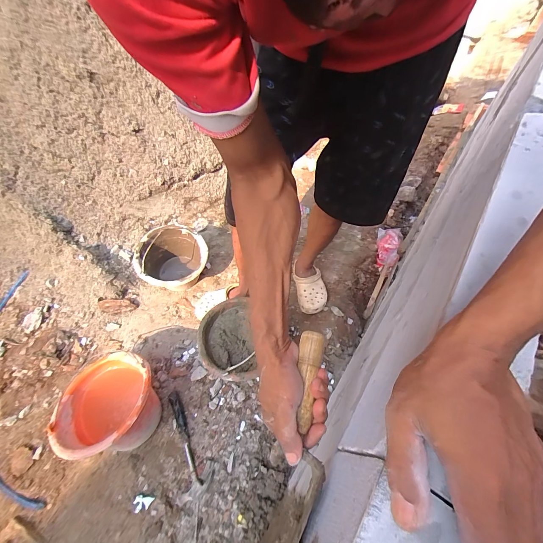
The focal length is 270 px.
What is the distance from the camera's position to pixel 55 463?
28.44 inches

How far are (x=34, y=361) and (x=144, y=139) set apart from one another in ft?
2.932

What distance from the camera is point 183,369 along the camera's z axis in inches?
33.72

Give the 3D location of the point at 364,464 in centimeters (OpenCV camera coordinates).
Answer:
(8.1, 16.8, 23.2)

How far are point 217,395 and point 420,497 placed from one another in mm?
717

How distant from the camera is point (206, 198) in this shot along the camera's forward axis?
4.073 ft

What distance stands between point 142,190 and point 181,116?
0.354 m

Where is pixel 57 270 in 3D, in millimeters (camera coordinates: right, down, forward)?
(-817, -2, 1024)

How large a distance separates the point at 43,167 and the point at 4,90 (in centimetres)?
24.8

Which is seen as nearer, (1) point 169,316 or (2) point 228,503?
(2) point 228,503

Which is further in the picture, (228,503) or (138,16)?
(228,503)

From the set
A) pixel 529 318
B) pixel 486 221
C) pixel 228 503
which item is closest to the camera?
pixel 529 318

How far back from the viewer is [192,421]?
0.752 m

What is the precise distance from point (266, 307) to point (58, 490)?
31.78 inches

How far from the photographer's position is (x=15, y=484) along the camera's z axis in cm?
68.8

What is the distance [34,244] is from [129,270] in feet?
1.127

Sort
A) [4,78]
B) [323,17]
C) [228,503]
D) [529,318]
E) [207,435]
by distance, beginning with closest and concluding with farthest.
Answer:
1. [529,318]
2. [323,17]
3. [228,503]
4. [207,435]
5. [4,78]

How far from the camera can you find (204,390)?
813 mm

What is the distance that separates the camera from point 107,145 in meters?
1.035

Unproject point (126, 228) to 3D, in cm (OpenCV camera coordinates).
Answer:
(-60.2, -18.0, 110.8)

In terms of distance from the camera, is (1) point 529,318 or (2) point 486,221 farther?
(2) point 486,221

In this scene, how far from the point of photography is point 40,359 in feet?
2.917

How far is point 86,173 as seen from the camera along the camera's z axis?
3.407 ft
